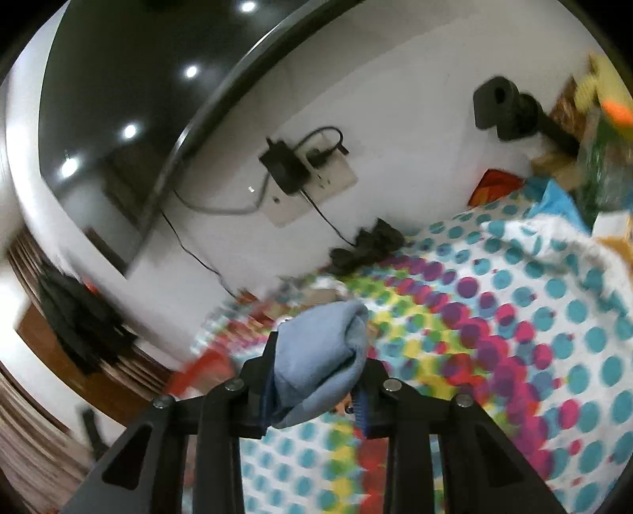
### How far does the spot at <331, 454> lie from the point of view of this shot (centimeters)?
Roughly 19.3 centimeters from the viewpoint.

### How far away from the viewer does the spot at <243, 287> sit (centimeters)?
That's 60.1 centimeters.

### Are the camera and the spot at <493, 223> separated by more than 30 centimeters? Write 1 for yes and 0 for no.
0

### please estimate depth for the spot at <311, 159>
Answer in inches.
Roughly 11.8 inches from the viewpoint.

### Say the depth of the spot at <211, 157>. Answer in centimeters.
Close to 35.5 centimeters.

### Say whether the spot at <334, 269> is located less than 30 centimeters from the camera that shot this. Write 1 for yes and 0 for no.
0

